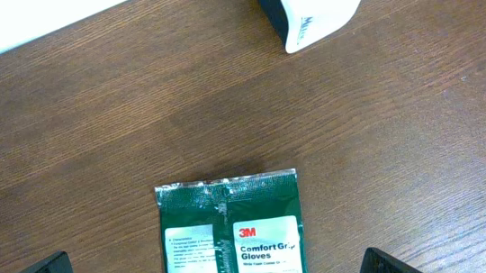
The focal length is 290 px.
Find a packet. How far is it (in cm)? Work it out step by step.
Position in the image: (230, 219)
Edge pixels: (164, 262), (304, 245)
Apparent size = sqrt((304 - 164)**2 + (262 - 245)**2) = 141 px
Actual size ~ 13.5 cm
Distance = focal length * actual size / apparent size = 290 * 13.5 / 141 = 27.8 cm
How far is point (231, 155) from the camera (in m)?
0.32
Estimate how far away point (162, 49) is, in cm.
33.2
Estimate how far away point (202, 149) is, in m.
0.32
